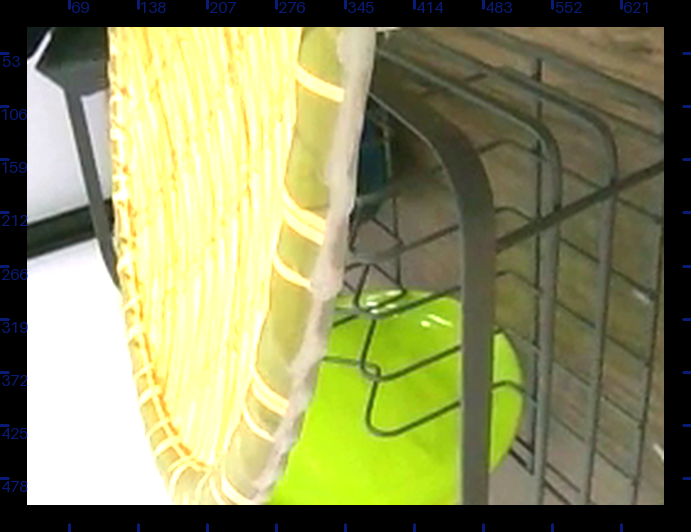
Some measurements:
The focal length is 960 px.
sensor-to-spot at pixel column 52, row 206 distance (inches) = 41
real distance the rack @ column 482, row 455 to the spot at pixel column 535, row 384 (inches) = 7
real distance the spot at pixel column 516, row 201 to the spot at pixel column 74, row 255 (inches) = 28
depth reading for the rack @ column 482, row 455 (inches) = 11
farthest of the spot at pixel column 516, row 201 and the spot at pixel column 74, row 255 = spot at pixel column 74, row 255
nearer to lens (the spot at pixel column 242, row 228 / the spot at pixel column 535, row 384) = spot at pixel column 242, row 228
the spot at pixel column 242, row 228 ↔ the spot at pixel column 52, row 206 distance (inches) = 37
